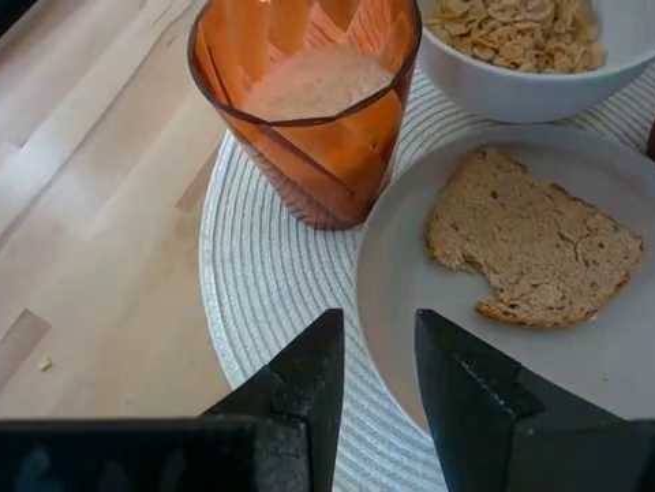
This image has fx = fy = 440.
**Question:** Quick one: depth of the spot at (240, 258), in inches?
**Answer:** Approximately 10.1 inches.

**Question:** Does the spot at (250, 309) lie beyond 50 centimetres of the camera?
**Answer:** No.

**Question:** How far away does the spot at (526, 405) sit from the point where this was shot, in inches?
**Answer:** Approximately 2.4 inches.

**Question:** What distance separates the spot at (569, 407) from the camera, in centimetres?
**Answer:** Approximately 6.0 centimetres.

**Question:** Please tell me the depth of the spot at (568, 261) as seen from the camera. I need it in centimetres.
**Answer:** Approximately 21.7 centimetres.

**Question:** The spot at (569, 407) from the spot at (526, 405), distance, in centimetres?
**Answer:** Approximately 0.6 centimetres.

